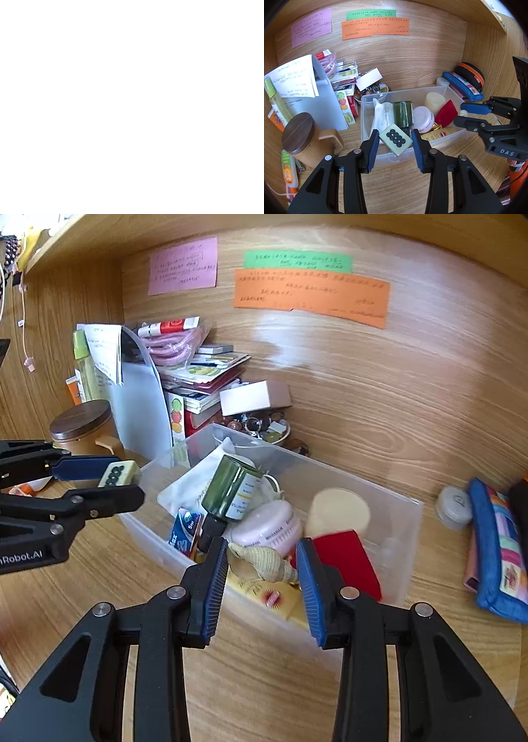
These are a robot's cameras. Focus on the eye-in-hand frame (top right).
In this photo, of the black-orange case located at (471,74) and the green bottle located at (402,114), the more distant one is the black-orange case.
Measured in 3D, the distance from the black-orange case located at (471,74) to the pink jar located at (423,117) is 0.319 m.
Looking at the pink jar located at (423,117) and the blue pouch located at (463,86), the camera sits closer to the pink jar.
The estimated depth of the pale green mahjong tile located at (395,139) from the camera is 0.109 m.
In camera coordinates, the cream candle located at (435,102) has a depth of 0.234 m.
